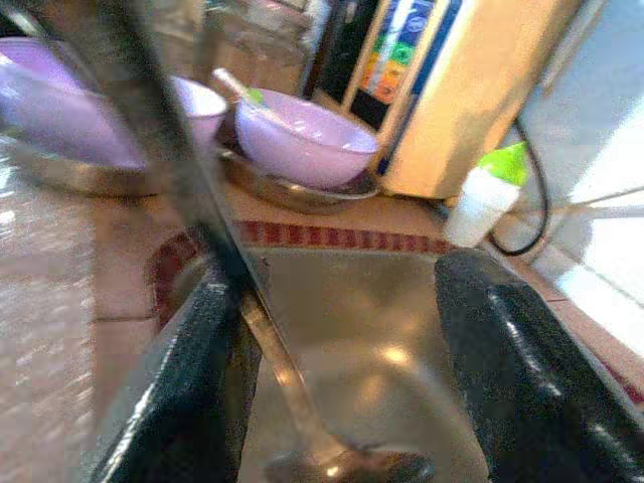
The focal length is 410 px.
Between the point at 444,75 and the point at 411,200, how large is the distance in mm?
156

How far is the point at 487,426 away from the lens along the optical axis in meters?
0.073

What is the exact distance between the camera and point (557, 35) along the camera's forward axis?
422 mm

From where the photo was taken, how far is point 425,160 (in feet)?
1.402

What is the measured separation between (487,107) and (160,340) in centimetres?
44.0

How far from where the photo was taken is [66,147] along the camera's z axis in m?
0.240

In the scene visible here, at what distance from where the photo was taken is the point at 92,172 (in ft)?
0.799

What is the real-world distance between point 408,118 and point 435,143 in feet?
0.132

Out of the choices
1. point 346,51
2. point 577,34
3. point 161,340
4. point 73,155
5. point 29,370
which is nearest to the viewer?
point 161,340

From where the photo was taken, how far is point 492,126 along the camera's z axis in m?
0.450

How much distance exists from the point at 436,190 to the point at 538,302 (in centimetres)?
40.9

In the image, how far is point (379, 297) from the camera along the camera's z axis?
0.417m

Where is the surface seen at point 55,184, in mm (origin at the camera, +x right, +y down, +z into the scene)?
(-165, -32, 251)

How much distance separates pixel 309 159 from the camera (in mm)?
349

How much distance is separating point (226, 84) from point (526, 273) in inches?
14.12

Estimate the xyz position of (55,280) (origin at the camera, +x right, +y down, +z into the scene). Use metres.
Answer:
(-0.130, 0.021, 0.197)

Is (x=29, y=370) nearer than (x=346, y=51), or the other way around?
(x=29, y=370)

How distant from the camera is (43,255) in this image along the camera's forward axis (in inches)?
8.19

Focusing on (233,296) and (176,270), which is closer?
(233,296)

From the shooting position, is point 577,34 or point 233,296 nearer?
point 233,296

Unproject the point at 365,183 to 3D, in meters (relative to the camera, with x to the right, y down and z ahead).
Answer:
(0.042, -0.050, 0.388)

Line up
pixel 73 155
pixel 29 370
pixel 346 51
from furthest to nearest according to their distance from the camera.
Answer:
pixel 346 51
pixel 73 155
pixel 29 370

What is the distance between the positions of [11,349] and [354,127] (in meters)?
0.361
